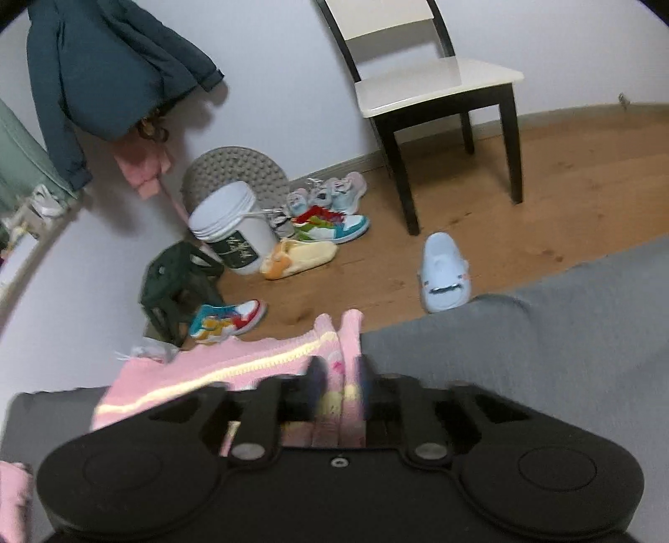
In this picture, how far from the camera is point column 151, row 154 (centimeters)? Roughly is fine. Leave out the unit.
86
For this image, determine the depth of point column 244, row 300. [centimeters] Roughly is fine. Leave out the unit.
102
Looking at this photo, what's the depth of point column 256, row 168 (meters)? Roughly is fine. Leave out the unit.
1.22
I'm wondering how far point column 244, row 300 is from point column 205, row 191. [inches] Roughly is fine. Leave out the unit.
23
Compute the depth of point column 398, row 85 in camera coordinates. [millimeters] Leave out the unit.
710
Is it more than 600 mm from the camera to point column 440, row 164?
yes
